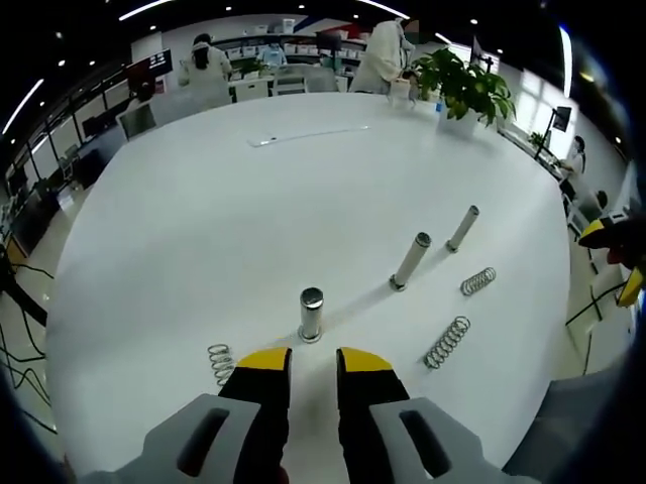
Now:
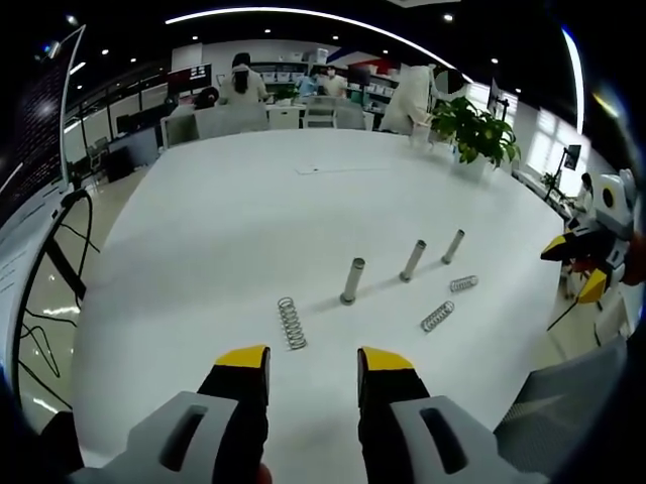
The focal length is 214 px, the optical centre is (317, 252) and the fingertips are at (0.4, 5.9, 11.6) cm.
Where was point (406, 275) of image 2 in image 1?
[400, 281]
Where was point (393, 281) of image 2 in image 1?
[383, 291]
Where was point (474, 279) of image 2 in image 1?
[491, 273]
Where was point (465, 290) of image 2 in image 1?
[481, 290]
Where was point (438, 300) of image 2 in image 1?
[447, 314]
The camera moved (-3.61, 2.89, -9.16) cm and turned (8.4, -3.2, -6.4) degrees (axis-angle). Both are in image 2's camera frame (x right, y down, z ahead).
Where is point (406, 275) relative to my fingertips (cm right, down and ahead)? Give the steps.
Match in image 1: (400, 281)
Lens distortion: small
Without the rotation = (400, 281) rotated by (-8.4, 3.2, 6.4) degrees = (411, 325)
Disparity in y = 325 - 275 = 50 px
Pixels from centre = 325 - 252 = 73 px
Depth = (focal length × move down - pixels from centre × move ahead) / disparity = (214 × 2.89 - 73 × (-9.16)) / 50 = (618.46 - (-668.68)) / 50 = 1287.14 / 50 = 25.7 cm
Right of the camera ≈ 11.4 cm
Down from the camera ≈ 3.1 cm
Offset = (right, down, depth) - fingertips = (11.4, 3.1, 25.7) - (0.4, 5.9, 11.6) = (11.0, -2.8, 14.1) cm
Between the fingers? no
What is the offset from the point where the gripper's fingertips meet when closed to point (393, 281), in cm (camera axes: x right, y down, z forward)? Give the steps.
Match in image 1: (383, 291)
Lens distortion: small
Without the rotation = (383, 291) rotated by (-8.4, 3.2, 6.4) degrees = (393, 334)
Disparity in y = 334 - 281 = 53 px
Pixels from centre = 334 - 252 = 82 px
Depth = (focal length × move down - pixels from centre × move ahead) / disparity = (214 × 2.89 - 82 × (-9.16)) / 53 = (618.46 - (-751.12)) / 53 = 1369.58 / 53 = 25.8 cm
Right of the camera ≈ 9.6 cm
Down from the camera ≈ 3.8 cm
Offset = (right, down, depth) - fingertips = (9.6, 3.8, 25.8) - (0.4, 5.9, 11.6) = (9.2, -2.1, 14.2) cm
Between the fingers? no
